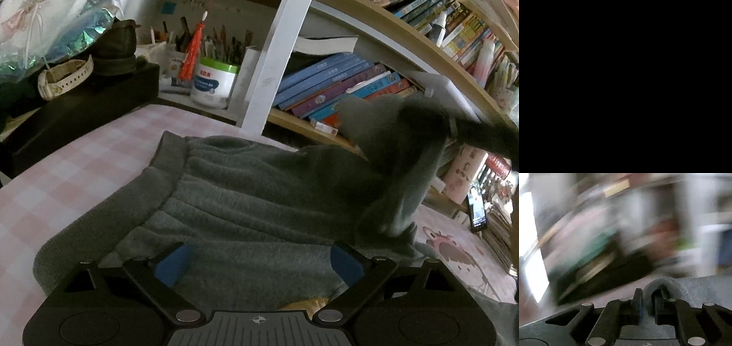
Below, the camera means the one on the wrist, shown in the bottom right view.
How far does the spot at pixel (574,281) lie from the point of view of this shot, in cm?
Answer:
53.6cm or so.
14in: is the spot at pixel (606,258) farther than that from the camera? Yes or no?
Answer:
yes
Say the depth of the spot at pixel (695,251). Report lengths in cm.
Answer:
38.3cm or so.
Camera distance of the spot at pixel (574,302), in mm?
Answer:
Close to 476mm.
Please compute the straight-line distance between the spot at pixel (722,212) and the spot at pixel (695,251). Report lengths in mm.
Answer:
My estimate is 115mm.
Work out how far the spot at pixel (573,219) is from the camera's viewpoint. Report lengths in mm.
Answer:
Approximately 556mm.
